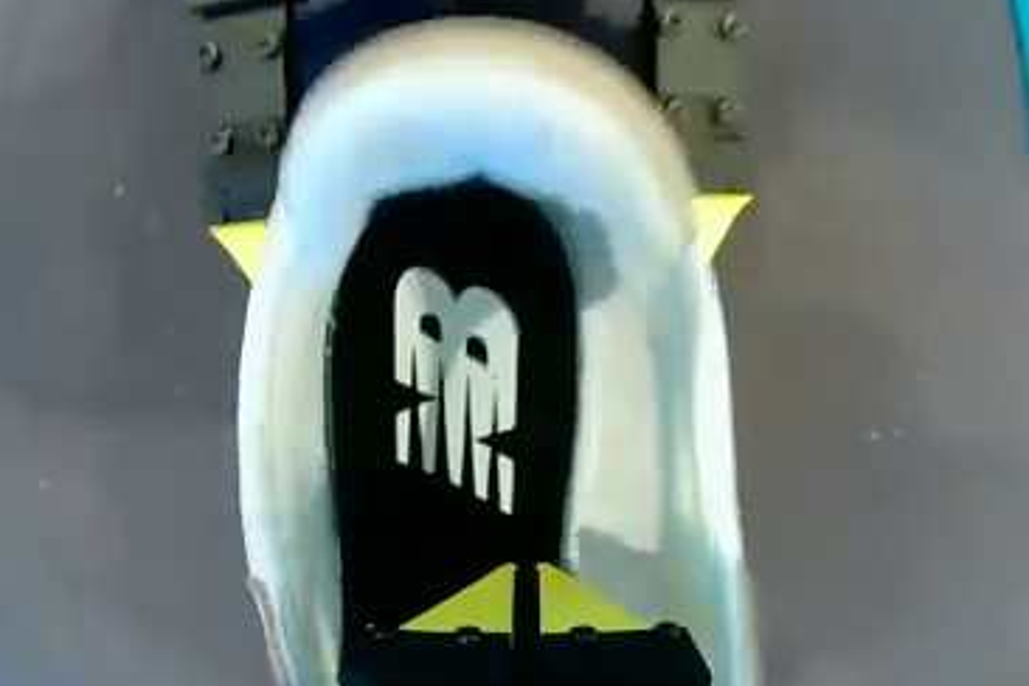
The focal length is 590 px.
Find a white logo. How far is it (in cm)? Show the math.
Location: (454, 341)
Edge pixels: (417, 390), (515, 390)
Apparent span = 515 - 417 = 98 px
Real span ≈ 2.2 cm
Depth = focal length × real span / apparent span = 590 × 2.2 / 98 = 13.2 cm
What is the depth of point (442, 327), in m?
0.129
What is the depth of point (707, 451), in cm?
9.6
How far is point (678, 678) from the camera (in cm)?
7.6
